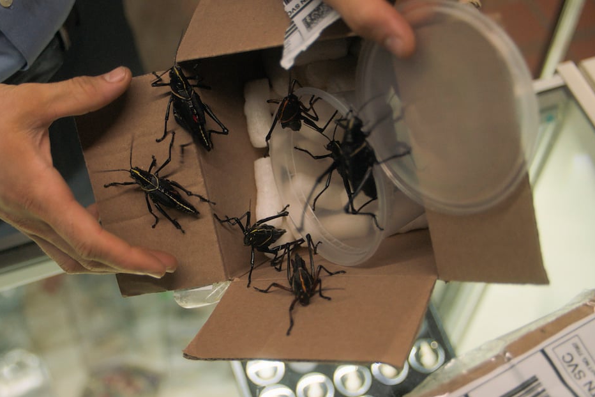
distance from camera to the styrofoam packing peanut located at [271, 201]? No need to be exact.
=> 14in
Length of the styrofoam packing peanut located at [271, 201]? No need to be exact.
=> 2in
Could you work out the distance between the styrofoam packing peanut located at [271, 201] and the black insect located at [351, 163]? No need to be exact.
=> 3in
